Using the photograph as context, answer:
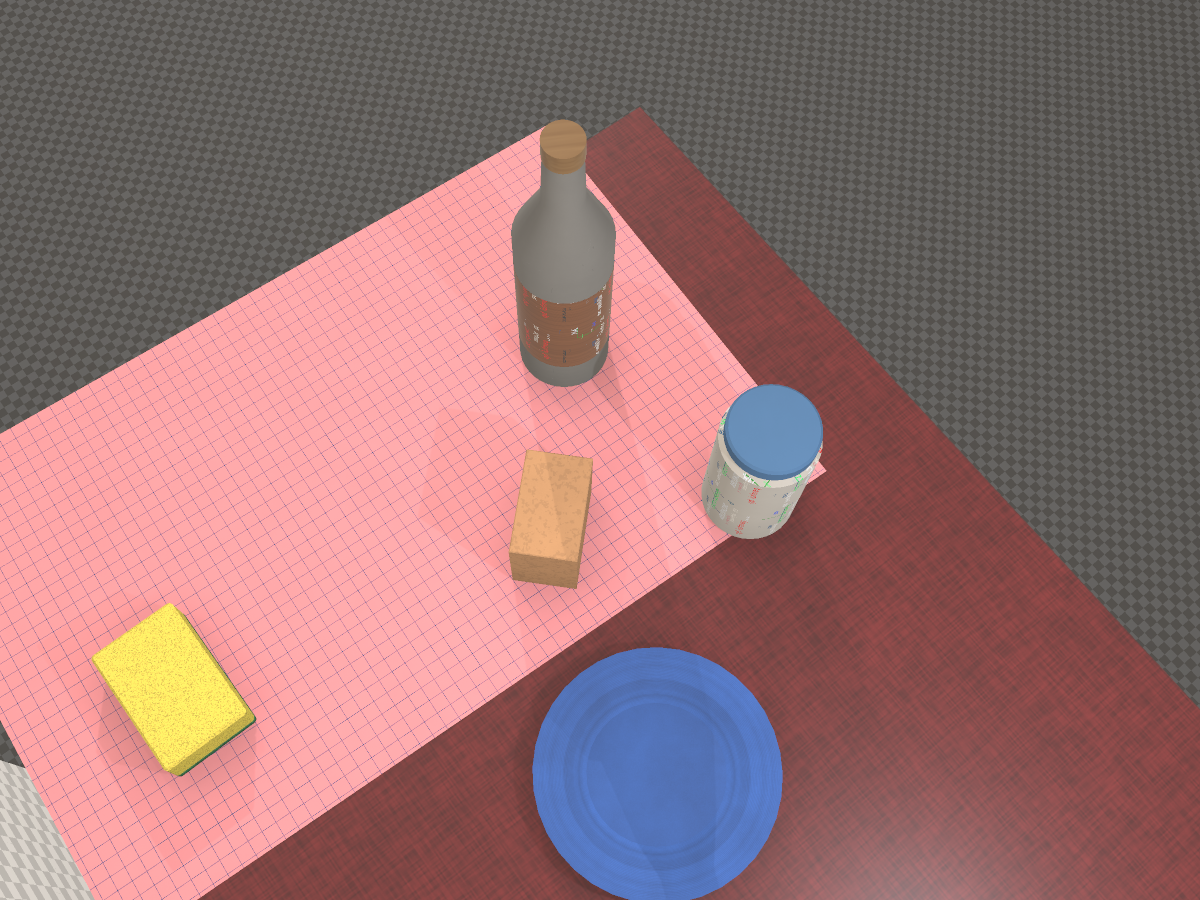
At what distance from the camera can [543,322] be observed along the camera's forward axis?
3.183 ft

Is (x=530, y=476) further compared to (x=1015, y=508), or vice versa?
(x=1015, y=508)

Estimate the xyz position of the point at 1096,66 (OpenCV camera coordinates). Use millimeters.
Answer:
(780, -602, 1987)

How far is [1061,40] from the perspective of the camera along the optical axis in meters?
2.004

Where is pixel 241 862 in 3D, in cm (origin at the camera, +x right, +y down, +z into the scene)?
(-26.3, 30.3, 92.9)

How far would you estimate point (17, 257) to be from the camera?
1817mm

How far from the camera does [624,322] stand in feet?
3.604

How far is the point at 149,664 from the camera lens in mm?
944

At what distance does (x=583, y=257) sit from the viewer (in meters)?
0.892

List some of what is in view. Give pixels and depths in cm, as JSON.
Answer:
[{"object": "sponge", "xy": [173, 690], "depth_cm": 93.7}, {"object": "bottle", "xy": [563, 265], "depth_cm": 89.2}]

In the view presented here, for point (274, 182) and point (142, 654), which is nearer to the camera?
point (142, 654)

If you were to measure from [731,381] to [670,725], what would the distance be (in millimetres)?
297

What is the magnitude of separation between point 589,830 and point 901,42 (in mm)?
1487

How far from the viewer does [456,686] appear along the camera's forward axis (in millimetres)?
980

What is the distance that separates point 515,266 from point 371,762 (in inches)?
15.30

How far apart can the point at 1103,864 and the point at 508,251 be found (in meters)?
0.690

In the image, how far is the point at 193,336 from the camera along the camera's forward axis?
1.083 meters

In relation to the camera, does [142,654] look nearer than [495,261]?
Yes
